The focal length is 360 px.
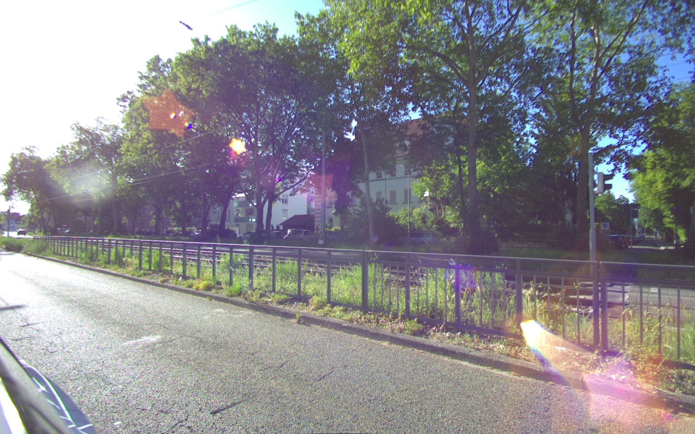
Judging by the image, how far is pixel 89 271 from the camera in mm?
12261

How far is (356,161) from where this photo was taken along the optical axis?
3549cm

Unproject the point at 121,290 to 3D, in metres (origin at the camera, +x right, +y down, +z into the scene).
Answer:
(-5.32, 1.76, 8.72)

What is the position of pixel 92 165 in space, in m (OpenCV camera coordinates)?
(-40.87, -8.08, 59.02)

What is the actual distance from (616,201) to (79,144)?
340 feet

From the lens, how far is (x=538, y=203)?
125 feet

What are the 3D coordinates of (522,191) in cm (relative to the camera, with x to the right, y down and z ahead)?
(1778, -232, 3558)

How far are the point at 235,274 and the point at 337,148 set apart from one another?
24.2m

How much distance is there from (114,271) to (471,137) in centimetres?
1795

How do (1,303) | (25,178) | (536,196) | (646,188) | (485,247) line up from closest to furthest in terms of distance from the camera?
(1,303)
(485,247)
(536,196)
(646,188)
(25,178)

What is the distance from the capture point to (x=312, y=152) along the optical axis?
128 feet

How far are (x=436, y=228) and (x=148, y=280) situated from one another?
3481 centimetres

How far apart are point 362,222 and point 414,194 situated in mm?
19794

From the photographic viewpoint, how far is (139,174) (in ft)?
158

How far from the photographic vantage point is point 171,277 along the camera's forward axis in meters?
9.35

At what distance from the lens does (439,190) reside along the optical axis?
44.0 meters

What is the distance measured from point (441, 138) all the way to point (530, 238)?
54.8 ft

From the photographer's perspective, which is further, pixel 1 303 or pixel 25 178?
pixel 25 178

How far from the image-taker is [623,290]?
8.16 meters

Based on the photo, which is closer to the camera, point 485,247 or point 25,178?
point 485,247

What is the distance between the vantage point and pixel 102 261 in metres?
14.3

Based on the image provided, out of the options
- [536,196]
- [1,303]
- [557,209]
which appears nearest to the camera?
[1,303]

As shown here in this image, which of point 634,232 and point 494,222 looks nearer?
point 634,232
